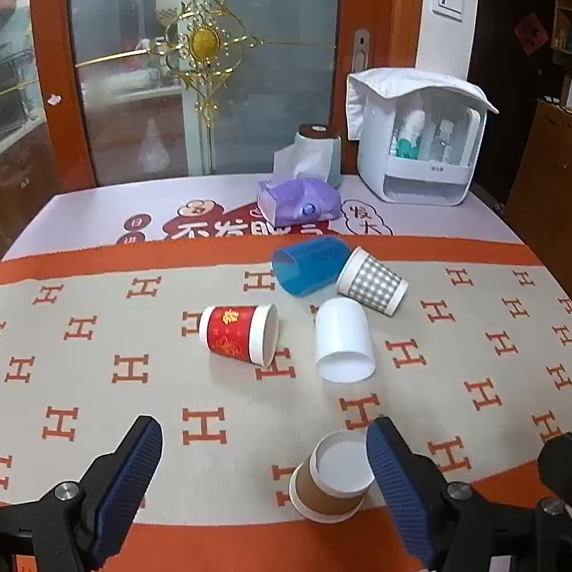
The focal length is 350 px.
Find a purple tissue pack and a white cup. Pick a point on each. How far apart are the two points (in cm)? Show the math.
Purple tissue pack: at (295, 201), depth ≈ 60.6 cm
White cup: at (345, 356), depth ≈ 37.4 cm
Difference in the image plane ≈ 26.4 cm
Depth difference = 60.6 - 37.4 = 23.2 cm
Straight-line distance = sqrt(difference in the image plane^2 + depth difference^2) = sqrt(26.4^2 + 23.2^2) = 35.1 cm
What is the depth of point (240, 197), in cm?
71.4
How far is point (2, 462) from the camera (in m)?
0.307
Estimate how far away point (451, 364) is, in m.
0.424
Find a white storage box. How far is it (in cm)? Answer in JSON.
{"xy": [382, 96], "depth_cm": 53.4}
